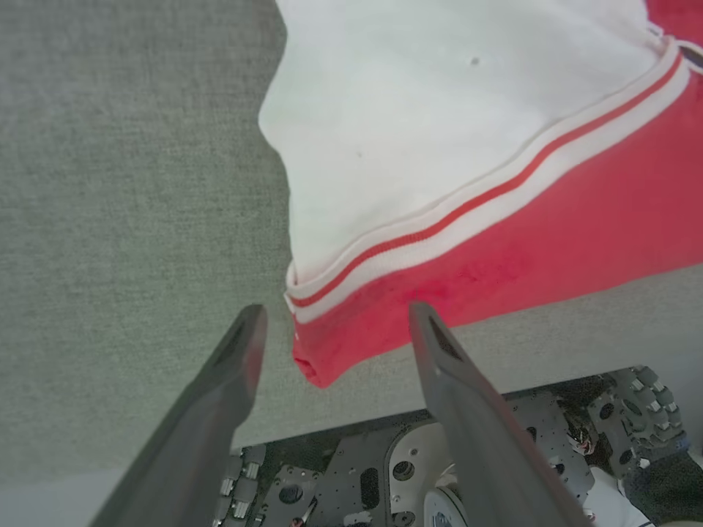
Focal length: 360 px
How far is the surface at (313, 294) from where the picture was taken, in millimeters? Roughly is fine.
129 mm.
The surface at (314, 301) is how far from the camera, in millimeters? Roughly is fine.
130 mm.
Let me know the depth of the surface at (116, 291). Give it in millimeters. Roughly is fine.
120 mm.
